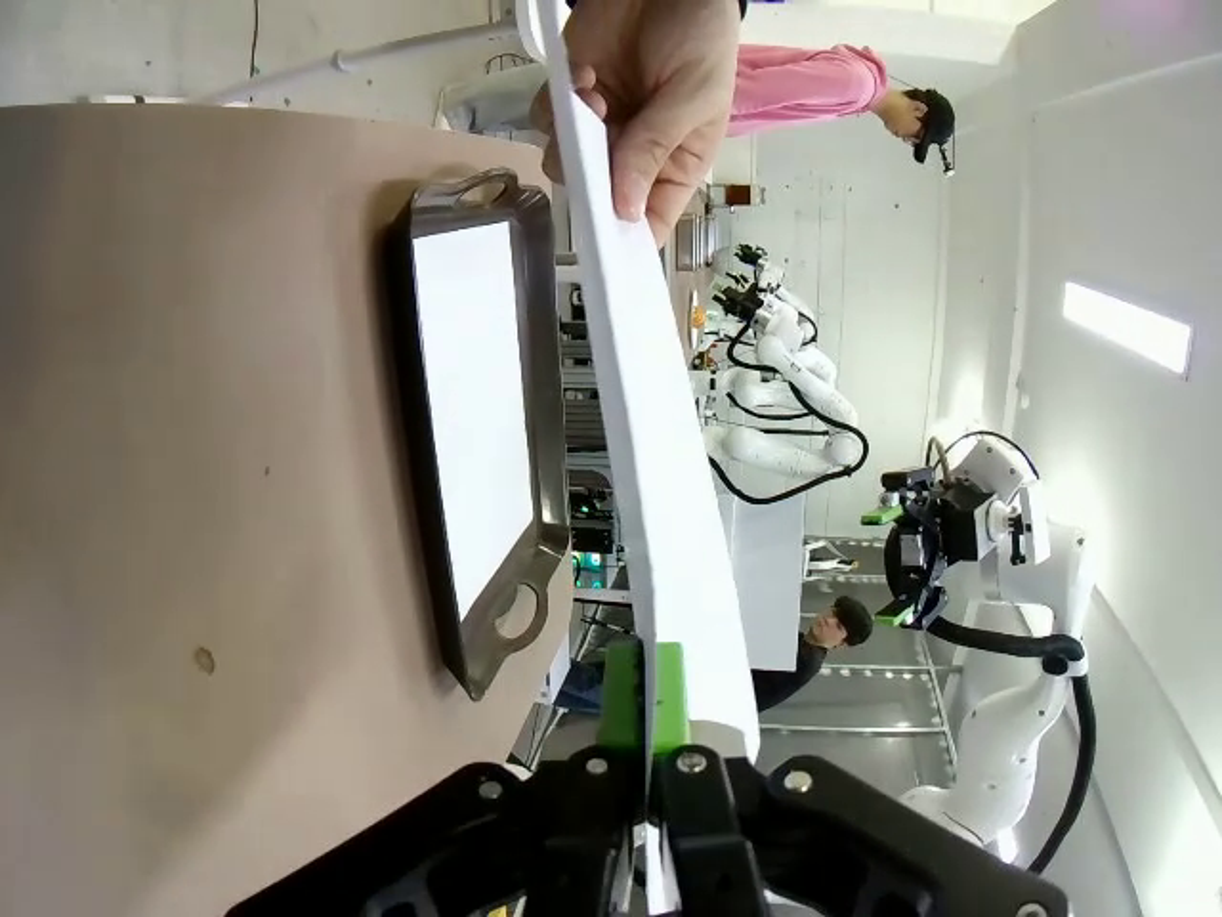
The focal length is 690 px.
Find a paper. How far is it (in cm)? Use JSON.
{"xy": [464, 268], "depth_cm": 51.8}
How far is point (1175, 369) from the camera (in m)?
1.833
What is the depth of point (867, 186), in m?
4.571
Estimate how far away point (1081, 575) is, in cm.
61.0
